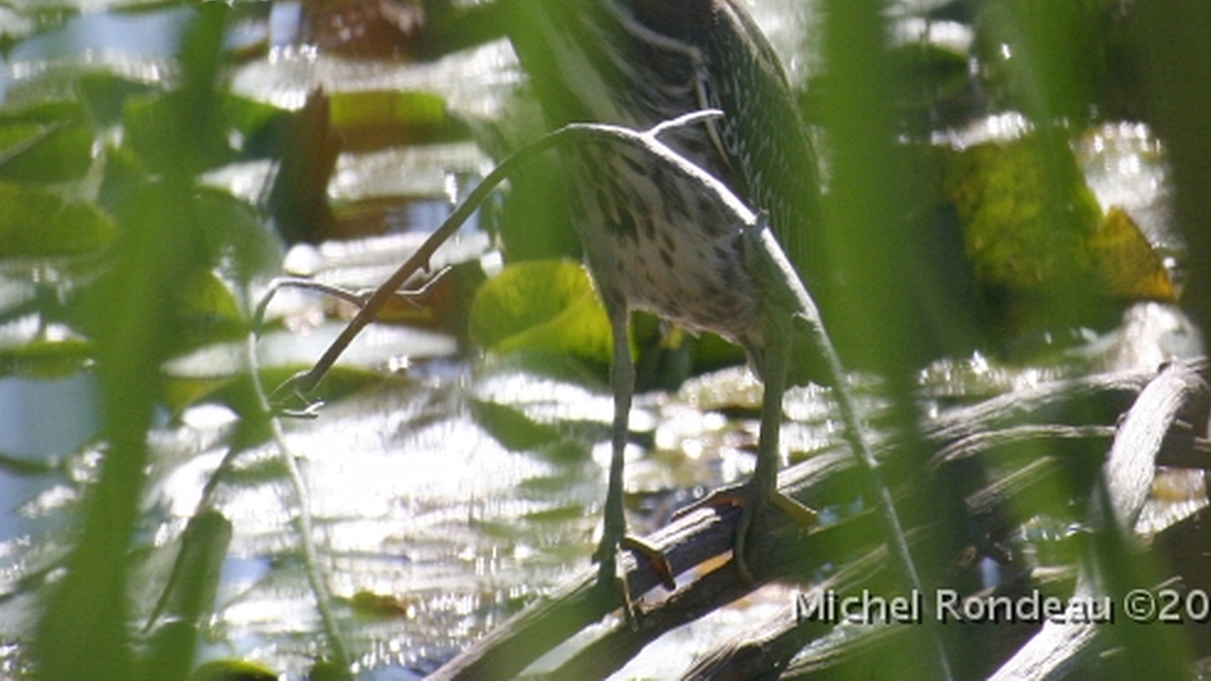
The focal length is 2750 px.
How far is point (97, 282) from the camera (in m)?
0.819
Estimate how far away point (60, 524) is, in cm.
82.8
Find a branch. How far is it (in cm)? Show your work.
Pixel: (469, 210)
Edges: (272, 393), (716, 112)
Apparent span = sqrt((716 - 272)^2 + (393 - 112)^2) = 525 px
Real span ≈ 19.5 cm
Distance from the camera = focal length * real span / apparent span = 2750 * 19.5 / 525 = 102.1 cm
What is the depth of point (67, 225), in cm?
83.5
